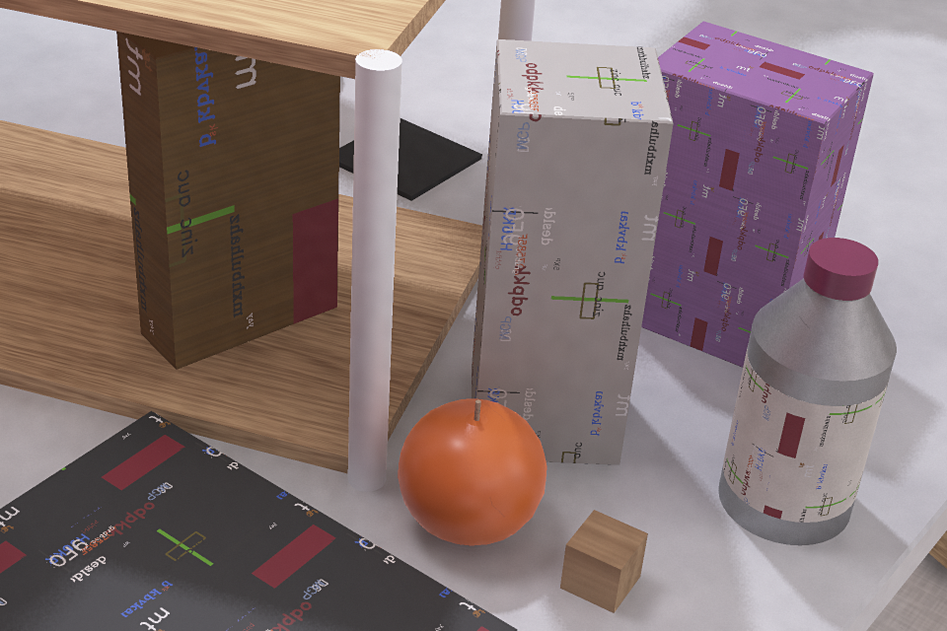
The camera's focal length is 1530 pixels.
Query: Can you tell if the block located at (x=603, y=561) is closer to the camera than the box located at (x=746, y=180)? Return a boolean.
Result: True
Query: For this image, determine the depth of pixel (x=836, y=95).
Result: I'd estimate 76.0 centimetres.
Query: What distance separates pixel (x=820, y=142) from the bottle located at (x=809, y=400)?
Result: Around 14.1 centimetres, point to point.
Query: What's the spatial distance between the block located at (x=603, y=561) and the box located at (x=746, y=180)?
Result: Around 22.1 centimetres, point to point.
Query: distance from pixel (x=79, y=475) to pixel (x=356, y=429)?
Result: About 12.9 centimetres, straight-line.
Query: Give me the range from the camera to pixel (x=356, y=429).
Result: Maybe 71.4 centimetres.
